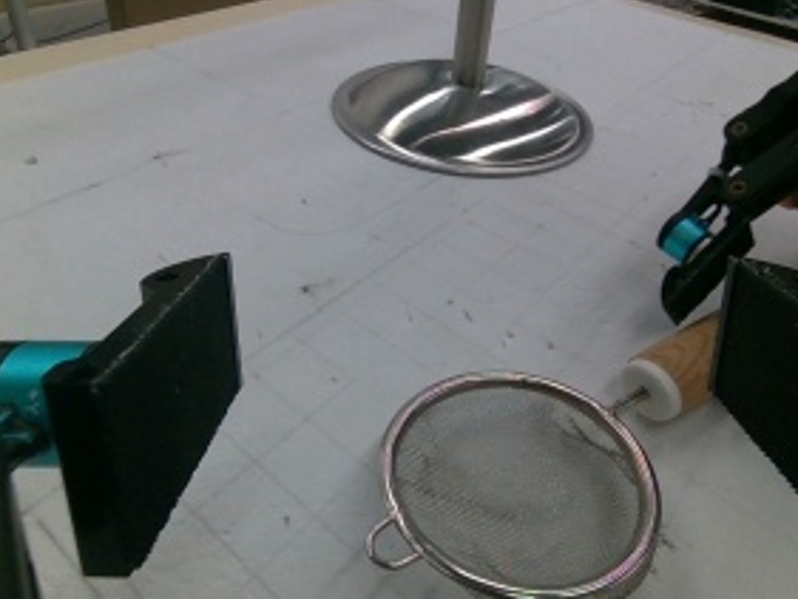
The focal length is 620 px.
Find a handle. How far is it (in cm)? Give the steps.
Position in the image: (680, 367)
Edge pixels: (665, 339), (700, 405)
Apparent size = √((700 - 665)² + (405 - 339)²) = 75 px
Actual size ≈ 2.2 cm
Distance from the camera = focal length × actual size / apparent size = 620 × 2.2 / 75 = 18.2 cm
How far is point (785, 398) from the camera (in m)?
0.08
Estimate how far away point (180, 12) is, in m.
1.69
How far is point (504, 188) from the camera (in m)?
0.30
